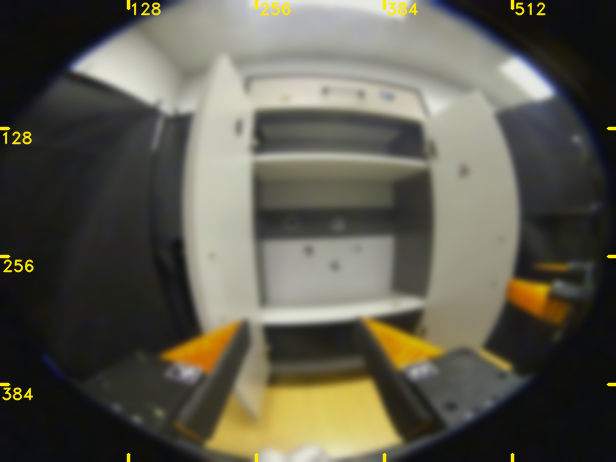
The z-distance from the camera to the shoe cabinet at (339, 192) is 713 millimeters.
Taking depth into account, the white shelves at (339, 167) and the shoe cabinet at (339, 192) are 208 millimeters apart.
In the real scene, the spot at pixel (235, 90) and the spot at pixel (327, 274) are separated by 686 millimeters, point to point.
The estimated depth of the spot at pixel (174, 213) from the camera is 795 millimeters.
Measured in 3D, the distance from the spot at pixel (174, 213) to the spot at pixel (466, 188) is 1049 millimeters.
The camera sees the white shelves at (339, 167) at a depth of 510 millimeters.
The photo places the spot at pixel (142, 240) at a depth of 667 millimeters.
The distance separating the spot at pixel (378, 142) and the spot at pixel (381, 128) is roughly 184 millimeters.
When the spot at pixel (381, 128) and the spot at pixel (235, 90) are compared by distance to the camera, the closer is the spot at pixel (235, 90).
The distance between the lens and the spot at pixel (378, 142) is 684 millimeters.
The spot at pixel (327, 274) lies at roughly 733 millimeters from the camera.
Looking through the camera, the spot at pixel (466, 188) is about 328 millimeters away.
